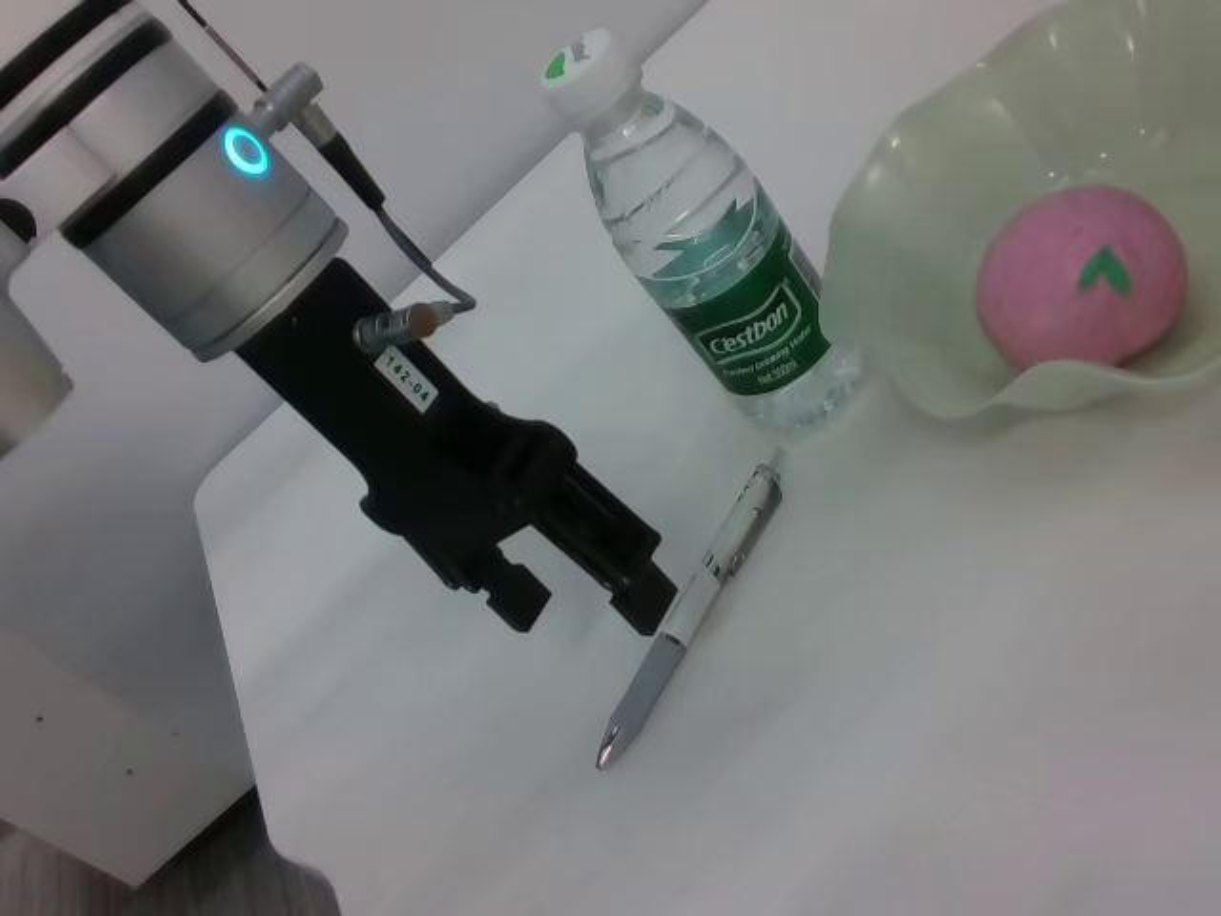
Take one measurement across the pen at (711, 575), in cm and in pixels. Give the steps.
Real size ≈ 13.8 cm
Edge pixels: (595, 766), (778, 468)
Apparent size = √((778 − 595)² + (766 − 468)²) = 350 px
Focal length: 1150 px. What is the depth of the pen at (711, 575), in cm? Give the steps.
Depth = focal length × real size / apparent size = 1150 × 13.8 / 350 = 45.3 cm
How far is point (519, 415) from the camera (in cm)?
63.3
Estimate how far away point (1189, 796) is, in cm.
30.4
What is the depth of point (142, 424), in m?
0.805
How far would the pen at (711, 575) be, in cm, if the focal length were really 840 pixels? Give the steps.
Depth = focal length × real size / apparent size = 840 × 13.8 / 350 = 33.1 cm
